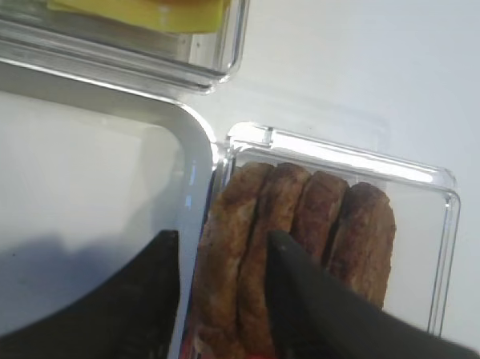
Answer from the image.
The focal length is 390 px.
Would the hand remain short of the patty near <222, 245> following a 5 cm forward move along its axis? Write 1 for yes and 0 for no.
Answer:
0
